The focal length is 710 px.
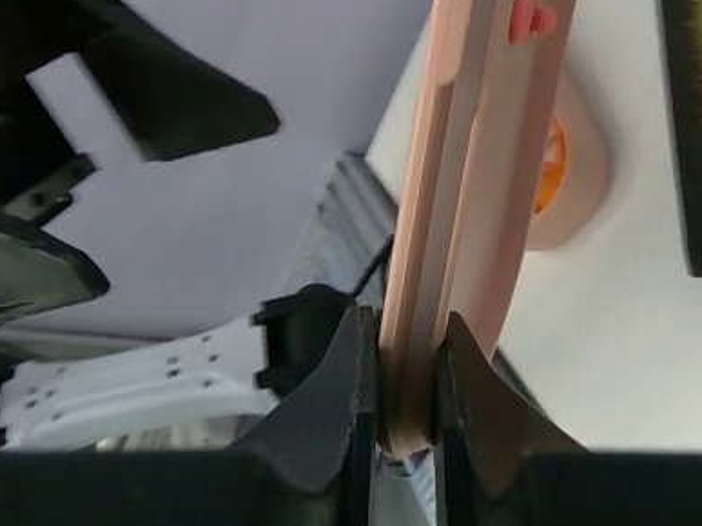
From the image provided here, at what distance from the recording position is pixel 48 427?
511 mm

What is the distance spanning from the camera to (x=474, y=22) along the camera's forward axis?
101 mm

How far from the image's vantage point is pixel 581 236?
467 millimetres

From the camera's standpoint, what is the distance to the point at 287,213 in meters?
0.84

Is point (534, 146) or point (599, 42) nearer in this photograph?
point (534, 146)

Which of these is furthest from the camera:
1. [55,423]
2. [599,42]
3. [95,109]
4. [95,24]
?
[95,109]

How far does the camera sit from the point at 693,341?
1.249 feet

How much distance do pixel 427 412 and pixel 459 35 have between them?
63 millimetres

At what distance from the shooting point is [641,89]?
0.44 metres

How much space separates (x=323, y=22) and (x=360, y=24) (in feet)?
0.13

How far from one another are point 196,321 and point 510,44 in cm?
81.3

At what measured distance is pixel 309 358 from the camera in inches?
19.52

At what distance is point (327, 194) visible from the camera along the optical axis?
32.76 inches

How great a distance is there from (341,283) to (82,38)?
0.52m

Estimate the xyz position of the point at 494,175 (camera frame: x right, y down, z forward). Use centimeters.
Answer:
(2.9, -1.8, 14.0)

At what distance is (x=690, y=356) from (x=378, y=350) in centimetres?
32.2

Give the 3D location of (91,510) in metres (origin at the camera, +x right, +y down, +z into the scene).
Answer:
(-0.012, 0.011, 0.034)

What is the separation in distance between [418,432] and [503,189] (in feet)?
0.18

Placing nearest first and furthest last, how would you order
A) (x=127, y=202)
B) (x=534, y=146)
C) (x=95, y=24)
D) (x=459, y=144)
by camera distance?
(x=459, y=144), (x=534, y=146), (x=95, y=24), (x=127, y=202)

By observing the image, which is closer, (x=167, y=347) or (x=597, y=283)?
(x=597, y=283)

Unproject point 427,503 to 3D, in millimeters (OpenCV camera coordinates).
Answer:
(62, 192, 575)

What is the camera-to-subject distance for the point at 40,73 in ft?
2.17
